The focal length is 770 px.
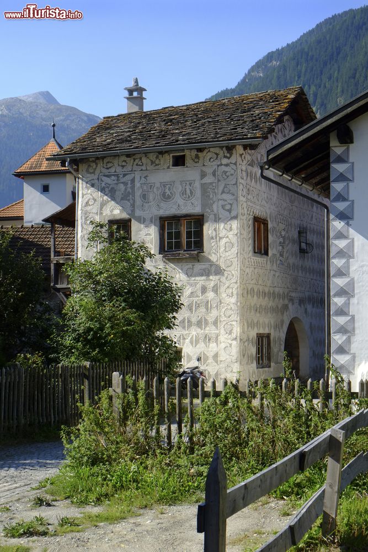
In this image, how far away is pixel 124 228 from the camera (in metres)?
22.7

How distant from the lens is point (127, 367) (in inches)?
596

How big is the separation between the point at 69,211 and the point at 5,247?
703 cm

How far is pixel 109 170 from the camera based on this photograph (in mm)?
22906

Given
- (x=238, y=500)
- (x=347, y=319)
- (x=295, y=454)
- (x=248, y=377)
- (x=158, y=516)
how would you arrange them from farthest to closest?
(x=248, y=377) → (x=347, y=319) → (x=158, y=516) → (x=295, y=454) → (x=238, y=500)

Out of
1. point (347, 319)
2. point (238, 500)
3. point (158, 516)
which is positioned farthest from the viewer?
point (347, 319)

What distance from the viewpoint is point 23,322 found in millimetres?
20797

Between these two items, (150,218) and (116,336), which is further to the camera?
(150,218)

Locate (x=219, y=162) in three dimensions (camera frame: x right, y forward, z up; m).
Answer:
(1.00, 21.27, 3.16)

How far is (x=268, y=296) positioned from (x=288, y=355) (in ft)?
10.3

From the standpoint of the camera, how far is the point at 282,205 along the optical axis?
951 inches

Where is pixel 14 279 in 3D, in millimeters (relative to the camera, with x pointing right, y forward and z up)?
(-4604, 20828, -82)

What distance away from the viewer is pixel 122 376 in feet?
33.1

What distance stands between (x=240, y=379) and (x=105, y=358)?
632 centimetres

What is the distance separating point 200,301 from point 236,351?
174 centimetres

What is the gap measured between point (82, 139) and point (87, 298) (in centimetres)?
951

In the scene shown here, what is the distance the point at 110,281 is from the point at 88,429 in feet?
22.7

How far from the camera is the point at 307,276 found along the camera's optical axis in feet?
84.5

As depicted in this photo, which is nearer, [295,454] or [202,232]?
[295,454]

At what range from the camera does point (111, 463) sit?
9.04 metres

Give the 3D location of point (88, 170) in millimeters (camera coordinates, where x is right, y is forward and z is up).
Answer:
(-2911, 23234, 3204)

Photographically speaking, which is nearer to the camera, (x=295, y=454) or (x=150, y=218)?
(x=295, y=454)

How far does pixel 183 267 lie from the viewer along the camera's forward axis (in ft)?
70.7
